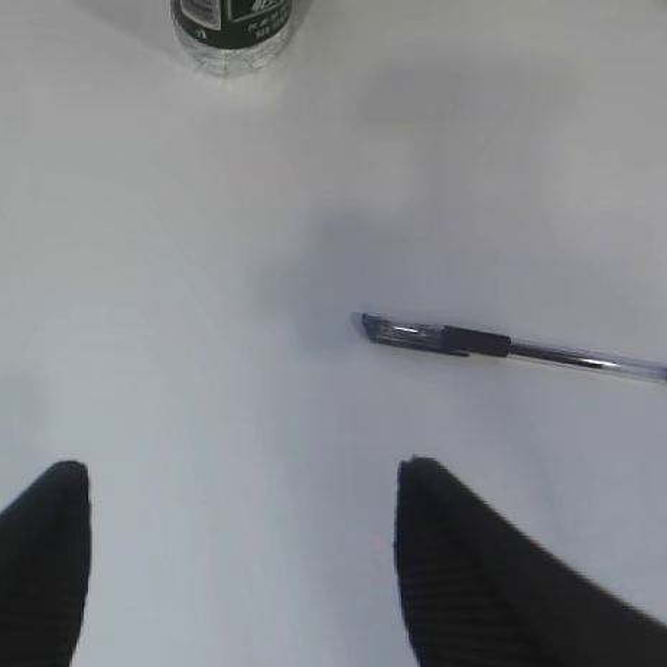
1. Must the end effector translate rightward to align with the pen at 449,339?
Yes
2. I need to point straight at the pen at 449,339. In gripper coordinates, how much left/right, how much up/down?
You'd move 9.8 centimeters to the right and 5.3 centimeters down.
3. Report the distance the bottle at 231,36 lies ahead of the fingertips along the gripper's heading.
Roughly 26.0 centimeters ahead of the tips.
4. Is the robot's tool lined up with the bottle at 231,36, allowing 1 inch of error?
No
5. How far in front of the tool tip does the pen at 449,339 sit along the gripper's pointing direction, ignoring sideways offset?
I'd say 20.3 centimeters.
